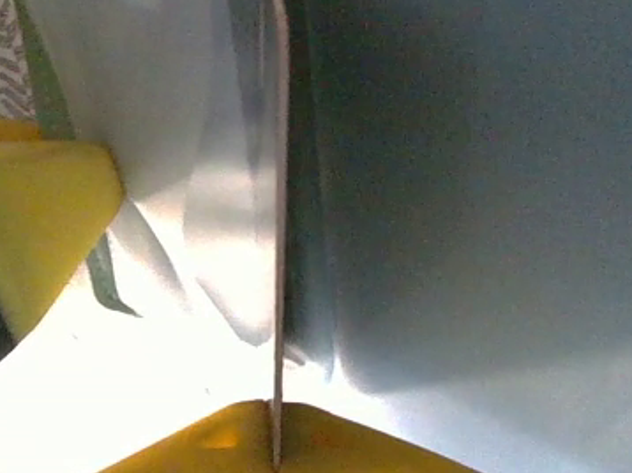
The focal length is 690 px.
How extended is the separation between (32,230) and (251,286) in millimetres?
43

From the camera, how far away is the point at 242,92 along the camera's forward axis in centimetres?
11.4

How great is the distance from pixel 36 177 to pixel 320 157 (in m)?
0.053

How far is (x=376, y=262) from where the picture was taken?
0.121m

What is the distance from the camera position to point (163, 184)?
0.138m

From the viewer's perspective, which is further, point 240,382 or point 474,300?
point 240,382

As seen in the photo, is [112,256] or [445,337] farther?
[112,256]

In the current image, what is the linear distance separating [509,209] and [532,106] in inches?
0.62

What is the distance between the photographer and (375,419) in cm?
13.7

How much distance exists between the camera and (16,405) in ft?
0.862

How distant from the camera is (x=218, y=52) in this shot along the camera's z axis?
114 millimetres

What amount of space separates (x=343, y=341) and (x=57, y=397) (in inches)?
5.56

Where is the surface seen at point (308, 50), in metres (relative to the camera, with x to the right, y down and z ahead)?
(-0.001, -0.030, 0.111)

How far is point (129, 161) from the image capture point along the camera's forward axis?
141 millimetres

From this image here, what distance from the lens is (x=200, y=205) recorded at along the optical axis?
0.134 meters

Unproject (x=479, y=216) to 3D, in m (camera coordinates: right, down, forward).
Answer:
(0.024, -0.003, 0.105)

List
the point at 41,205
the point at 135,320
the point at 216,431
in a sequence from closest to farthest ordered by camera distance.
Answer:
the point at 216,431 < the point at 41,205 < the point at 135,320
